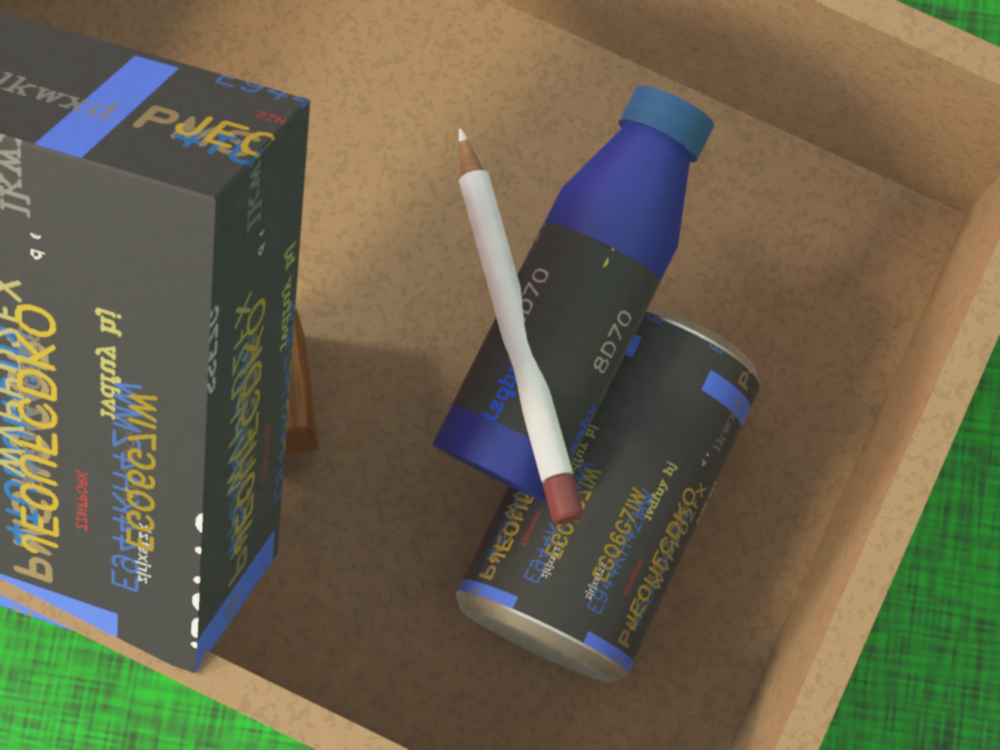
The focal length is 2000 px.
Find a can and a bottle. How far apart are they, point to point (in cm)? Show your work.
Can: at (628, 503), depth ≈ 67.5 cm
Bottle: at (583, 288), depth ≈ 65.2 cm
Difference across the image ≈ 7.3 cm
Depth difference = 67.5 − 65.2 = 2.3 cm
Straight-line distance = √(difference across the image² + depth difference²) = √(7.3² + 2.3²) = 7.7 cm
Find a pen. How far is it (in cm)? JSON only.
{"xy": [516, 339], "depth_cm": 65.2}
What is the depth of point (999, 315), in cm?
63.8
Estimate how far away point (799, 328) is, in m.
0.757
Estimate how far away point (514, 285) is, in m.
0.659
